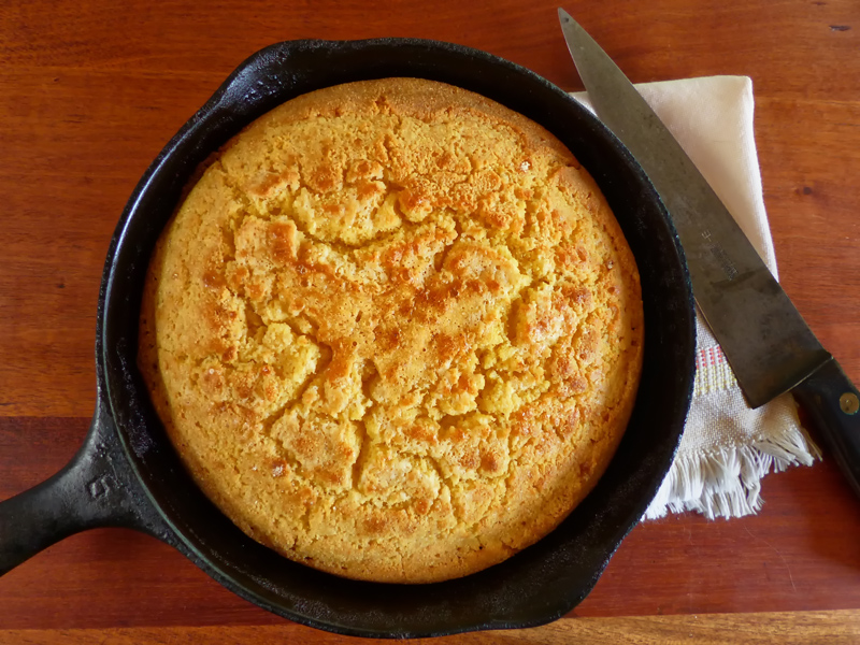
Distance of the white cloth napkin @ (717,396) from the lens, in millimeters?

393 millimeters.

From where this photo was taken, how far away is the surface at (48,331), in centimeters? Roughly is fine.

39 centimeters from the camera.

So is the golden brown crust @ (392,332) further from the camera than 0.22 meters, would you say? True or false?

true

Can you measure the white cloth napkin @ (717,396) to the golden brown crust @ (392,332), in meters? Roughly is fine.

Close to 0.18 meters.

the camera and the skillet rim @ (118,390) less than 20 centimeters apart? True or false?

false

